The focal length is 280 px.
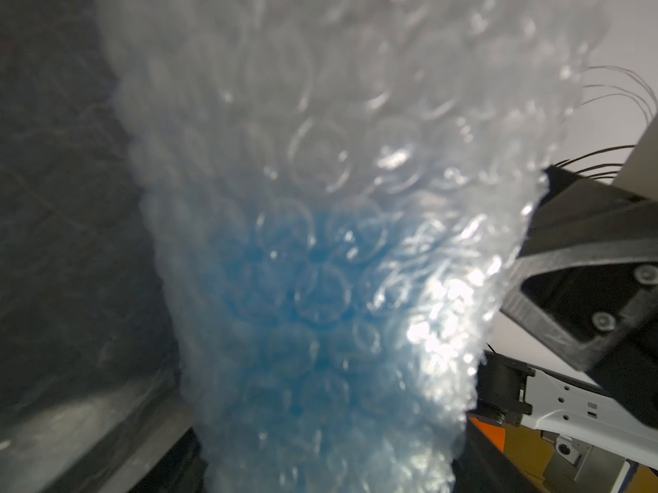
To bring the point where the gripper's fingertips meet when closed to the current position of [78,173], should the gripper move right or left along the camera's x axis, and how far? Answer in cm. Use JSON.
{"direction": "left", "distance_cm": 5.8}

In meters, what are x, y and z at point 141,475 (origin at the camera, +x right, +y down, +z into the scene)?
(-0.060, 0.068, 0.088)

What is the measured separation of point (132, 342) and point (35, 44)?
0.222ft

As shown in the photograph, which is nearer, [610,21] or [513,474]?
[513,474]

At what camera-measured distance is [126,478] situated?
8.4 centimetres

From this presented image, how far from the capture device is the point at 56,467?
0.226ft

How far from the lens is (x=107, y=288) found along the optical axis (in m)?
0.07

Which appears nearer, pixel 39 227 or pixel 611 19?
pixel 39 227

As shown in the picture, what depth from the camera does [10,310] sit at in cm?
5.8

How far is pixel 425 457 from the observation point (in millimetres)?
70

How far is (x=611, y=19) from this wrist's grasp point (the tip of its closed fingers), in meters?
0.64

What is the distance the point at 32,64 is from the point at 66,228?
31 millimetres

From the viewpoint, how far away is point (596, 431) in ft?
1.15

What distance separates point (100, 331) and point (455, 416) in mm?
96

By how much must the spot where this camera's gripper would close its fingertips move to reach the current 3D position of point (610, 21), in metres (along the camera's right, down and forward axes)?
(0.417, -0.362, 0.312)

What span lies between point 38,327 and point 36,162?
34 mm

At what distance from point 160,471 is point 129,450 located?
3.1cm

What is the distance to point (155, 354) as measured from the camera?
85mm

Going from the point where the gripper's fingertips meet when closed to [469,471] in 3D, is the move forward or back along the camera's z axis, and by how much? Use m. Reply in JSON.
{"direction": "back", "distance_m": 0.028}

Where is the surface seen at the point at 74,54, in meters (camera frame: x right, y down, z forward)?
(-0.054, -0.039, 0.059)

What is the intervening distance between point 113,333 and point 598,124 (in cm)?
68.3

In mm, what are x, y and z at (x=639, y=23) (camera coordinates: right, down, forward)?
(442, -298, 392)

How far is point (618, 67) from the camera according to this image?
0.42 meters

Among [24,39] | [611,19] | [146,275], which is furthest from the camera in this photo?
[611,19]

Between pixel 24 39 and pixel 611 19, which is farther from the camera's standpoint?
pixel 611 19

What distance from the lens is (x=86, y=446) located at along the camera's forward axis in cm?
7.4

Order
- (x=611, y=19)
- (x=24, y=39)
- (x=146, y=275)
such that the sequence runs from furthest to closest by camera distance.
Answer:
(x=611, y=19)
(x=146, y=275)
(x=24, y=39)
